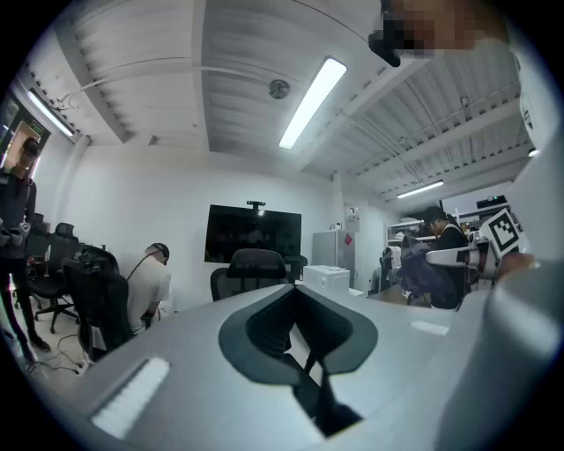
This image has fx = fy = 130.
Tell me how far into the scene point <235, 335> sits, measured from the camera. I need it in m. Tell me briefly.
In this image, the depth of point <235, 335> is roughly 0.048 meters.
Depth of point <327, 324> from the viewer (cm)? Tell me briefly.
From the viewpoint of this photo, point <327, 324> is 7.1 centimeters away.
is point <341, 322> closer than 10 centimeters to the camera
Yes
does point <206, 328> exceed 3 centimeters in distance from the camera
Yes
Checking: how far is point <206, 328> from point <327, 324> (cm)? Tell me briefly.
The estimated distance from point <327, 324> to point <206, 328> is 7.1 centimeters.
